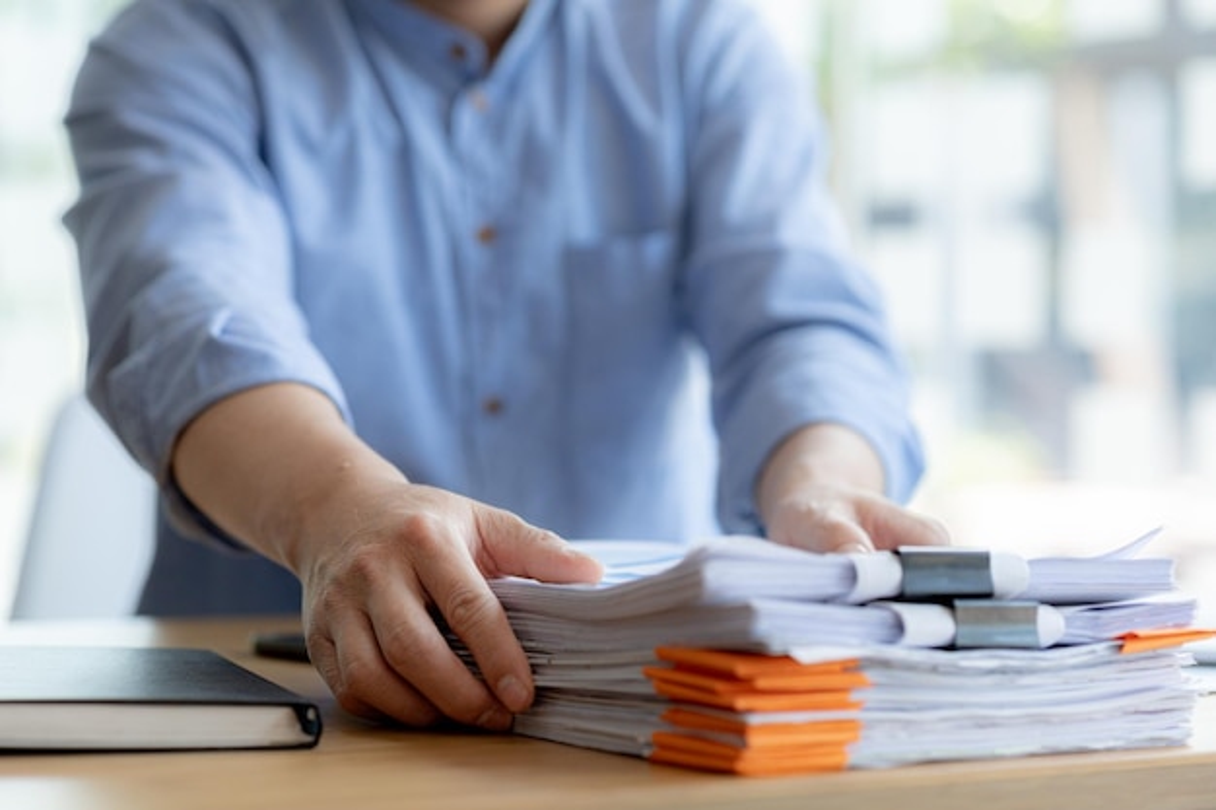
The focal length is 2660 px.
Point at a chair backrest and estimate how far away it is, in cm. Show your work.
Position in the image: (86, 523)
Opposite edges: (78, 616), (92, 406)
Size in pixels = √((92 - 78)² + (616 - 406)²) = 210 px
True size ≈ 17.4 cm
Distance from the camera = focal length × true size / size in pixels = 2660 × 17.4 / 210 = 220.4 cm
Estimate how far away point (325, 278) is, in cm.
179.6
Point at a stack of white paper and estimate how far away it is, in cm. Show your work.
Position in the image: (855, 655)
Opposite edges: (453, 643), (1187, 655)
Size in pixels = √((1187 - 453)² + (655 - 643)²) = 734 px
True size ≈ 29.2 cm
Distance from the camera = focal length × true size / size in pixels = 2660 × 29.2 / 734 = 105.8 cm
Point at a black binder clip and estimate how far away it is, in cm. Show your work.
Position in the image: (945, 572)
Opposite edges: (904, 570), (991, 575)
Size in pixels = √((991 - 904)² + (575 - 570)²) = 87 px
True size ≈ 3.5 cm
Distance from the camera = focal length × true size / size in pixels = 2660 × 3.5 / 87 = 107.0 cm
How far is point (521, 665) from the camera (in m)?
1.13
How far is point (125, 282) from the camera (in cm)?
159.3
